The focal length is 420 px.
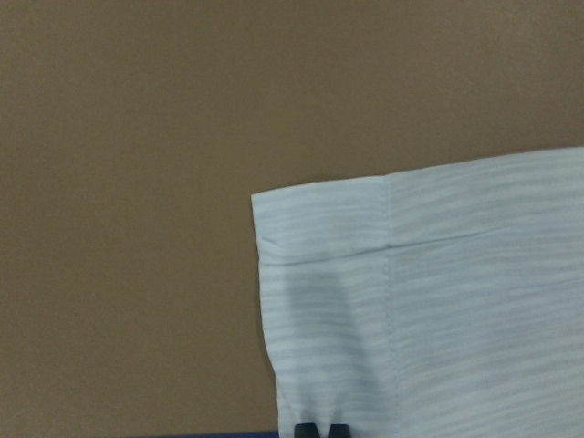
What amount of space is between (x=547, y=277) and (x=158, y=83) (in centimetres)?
16.7

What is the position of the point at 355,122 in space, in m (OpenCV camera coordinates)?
(0.024, -0.038, 0.162)

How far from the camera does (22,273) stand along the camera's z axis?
0.507 feet

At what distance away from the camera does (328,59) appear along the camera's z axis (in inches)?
6.33

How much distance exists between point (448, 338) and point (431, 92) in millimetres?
95

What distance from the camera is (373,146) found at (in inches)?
6.39

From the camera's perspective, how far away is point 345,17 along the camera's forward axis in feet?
0.528

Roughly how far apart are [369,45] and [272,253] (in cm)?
8.7

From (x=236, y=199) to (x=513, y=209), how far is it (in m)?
0.107

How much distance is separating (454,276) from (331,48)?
9.9 centimetres

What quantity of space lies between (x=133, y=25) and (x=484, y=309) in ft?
0.560

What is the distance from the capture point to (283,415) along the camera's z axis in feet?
0.522

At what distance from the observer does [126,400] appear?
15.7cm

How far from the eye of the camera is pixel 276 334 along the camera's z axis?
160 millimetres

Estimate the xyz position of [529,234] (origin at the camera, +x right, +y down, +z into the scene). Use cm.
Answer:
(9.3, 0.5, 16.6)

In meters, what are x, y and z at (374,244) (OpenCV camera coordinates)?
(0.032, 0.009, 0.163)

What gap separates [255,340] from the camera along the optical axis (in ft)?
0.525

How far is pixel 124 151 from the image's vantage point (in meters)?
0.156
